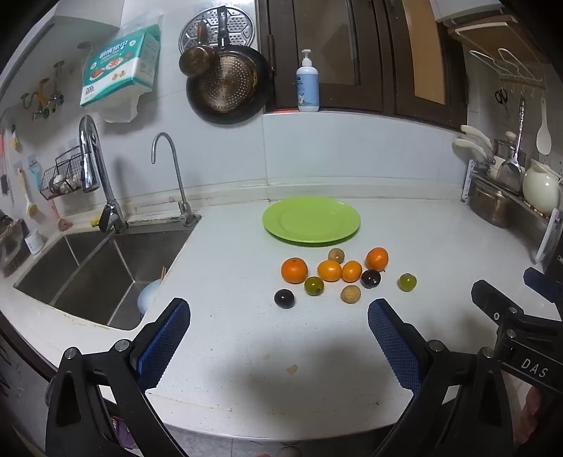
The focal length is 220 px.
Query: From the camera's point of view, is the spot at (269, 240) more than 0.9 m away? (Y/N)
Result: N
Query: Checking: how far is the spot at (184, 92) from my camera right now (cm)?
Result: Its depth is about 45.3 cm.
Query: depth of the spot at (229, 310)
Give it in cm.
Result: It's about 29.0 cm away.
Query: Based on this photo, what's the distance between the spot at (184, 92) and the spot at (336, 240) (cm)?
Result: About 55.3 cm, straight-line.
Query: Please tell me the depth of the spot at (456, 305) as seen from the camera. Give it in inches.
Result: Looks like 9.7 in.
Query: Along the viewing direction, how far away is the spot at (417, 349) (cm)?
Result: 6.2 cm, roughly.
